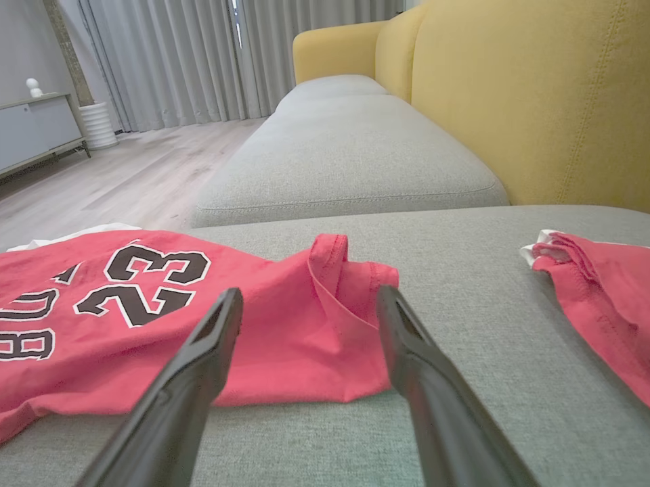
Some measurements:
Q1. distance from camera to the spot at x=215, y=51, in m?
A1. 3.217 metres

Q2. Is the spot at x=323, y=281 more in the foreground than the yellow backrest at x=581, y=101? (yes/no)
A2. yes

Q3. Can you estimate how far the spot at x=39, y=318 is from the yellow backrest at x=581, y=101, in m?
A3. 0.632 metres

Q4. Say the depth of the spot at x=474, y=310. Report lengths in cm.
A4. 22.6 centimetres

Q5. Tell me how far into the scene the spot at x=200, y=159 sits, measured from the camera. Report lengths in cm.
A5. 221.5 centimetres

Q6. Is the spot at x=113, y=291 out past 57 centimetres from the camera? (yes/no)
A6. no

